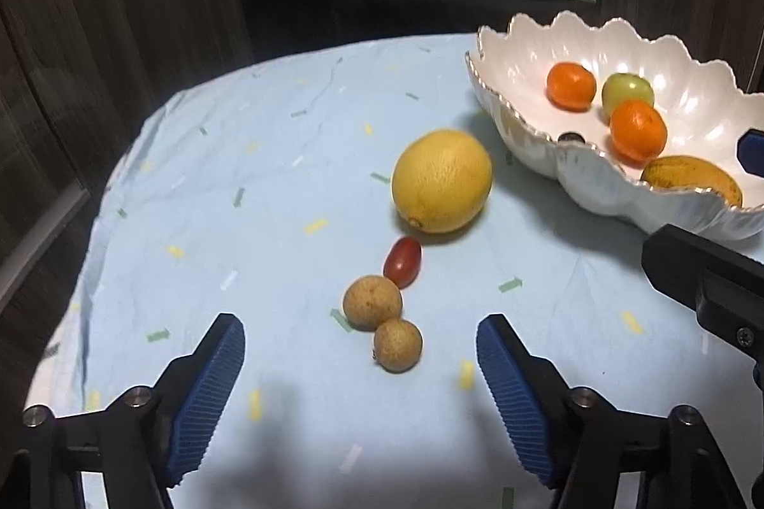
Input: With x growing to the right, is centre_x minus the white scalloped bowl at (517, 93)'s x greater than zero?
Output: no
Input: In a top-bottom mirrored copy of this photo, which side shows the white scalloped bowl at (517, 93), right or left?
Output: right
